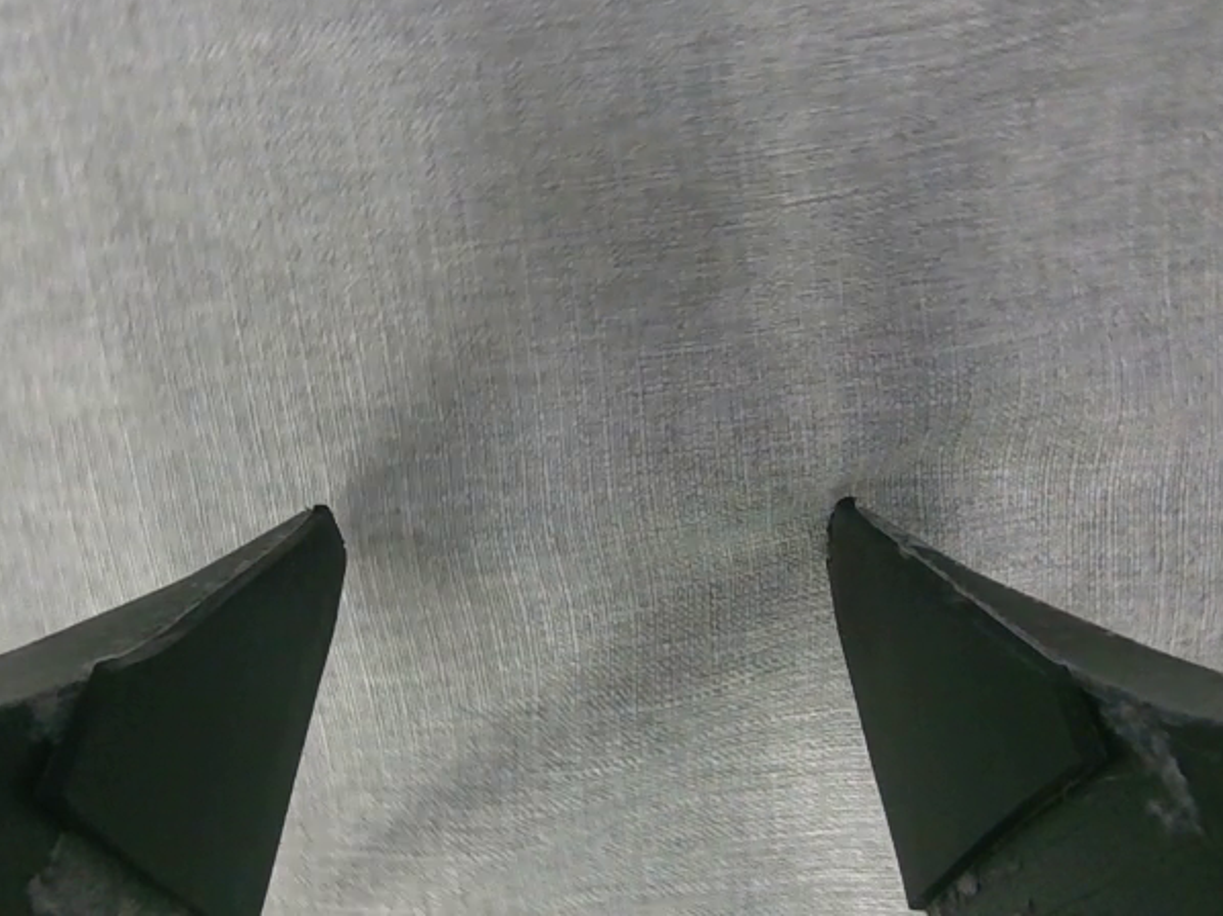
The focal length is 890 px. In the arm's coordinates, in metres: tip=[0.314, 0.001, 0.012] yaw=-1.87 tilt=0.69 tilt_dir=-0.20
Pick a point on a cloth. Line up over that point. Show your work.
Cloth: pixel (551, 246)
Where the gripper would land: (587, 515)
Error right in the image ≈ -0.006 m
Error up in the image ≈ 0.046 m
Image right, in the arm's axes = (cos(yaw), sin(yaw)) = (cos(-1.87), sin(-1.87)) = (-0.295, -0.956)
Image up, in the arm's axes = (-sin(yaw), cos(yaw)) = (0.956, -0.295)
Move = error right * image right + error up * image up = -0.006 * (-0.295, -0.956) + 0.046 * (0.956, -0.295) = (0.046, -0.008) m
Target = tip + move = (0.314, 0.001) + (0.046, -0.008) = (0.360, -0.007) m
Length of the move = sqrt(0.046^2 + (-0.008)^2) = 0.047 m
Lined up to begin with (within 0.02 m)? 0.047 >= 0.02, so no
